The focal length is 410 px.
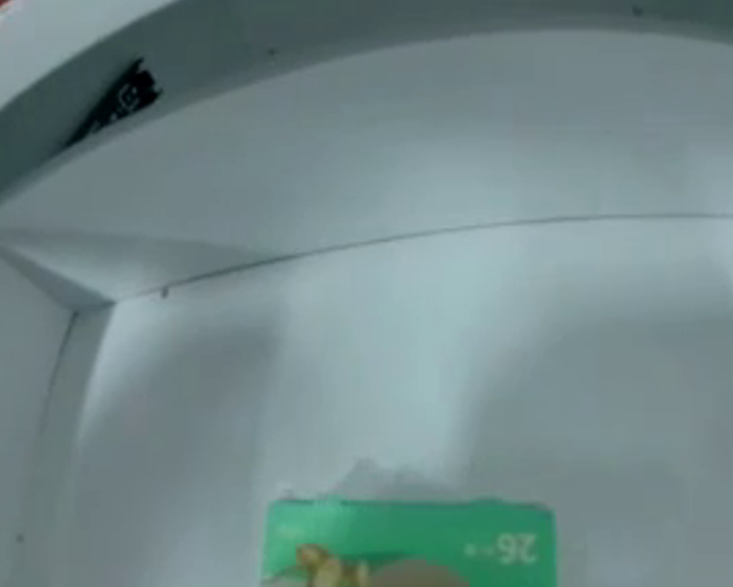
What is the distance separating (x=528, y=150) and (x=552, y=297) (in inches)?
1.93

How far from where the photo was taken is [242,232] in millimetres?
164

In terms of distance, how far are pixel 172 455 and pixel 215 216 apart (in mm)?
92

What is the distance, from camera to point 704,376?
0.11m

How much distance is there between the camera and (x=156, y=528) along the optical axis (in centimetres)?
12.3

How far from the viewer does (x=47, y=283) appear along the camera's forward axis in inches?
7.35

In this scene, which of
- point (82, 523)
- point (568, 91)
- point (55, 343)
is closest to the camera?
point (568, 91)

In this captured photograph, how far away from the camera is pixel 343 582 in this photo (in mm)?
69

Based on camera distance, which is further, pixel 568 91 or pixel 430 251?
pixel 430 251

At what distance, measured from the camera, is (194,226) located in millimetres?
162

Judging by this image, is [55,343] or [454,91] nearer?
[454,91]

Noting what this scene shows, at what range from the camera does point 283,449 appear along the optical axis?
128mm

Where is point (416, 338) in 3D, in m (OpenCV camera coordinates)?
(0.017, 0.015, 0.141)

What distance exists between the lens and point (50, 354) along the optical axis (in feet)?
0.61

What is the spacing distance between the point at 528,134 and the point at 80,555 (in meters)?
0.22

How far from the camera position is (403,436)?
121mm

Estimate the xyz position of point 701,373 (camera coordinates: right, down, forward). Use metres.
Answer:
(0.108, 0.019, 0.108)

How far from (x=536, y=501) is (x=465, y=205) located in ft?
0.34

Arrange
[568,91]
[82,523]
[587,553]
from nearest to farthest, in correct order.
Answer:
[587,553] → [568,91] → [82,523]

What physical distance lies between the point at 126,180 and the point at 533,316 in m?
0.15

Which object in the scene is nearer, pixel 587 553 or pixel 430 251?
pixel 587 553

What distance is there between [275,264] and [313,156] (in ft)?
0.19

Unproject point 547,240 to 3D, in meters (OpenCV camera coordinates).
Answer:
(0.068, -0.023, 0.153)
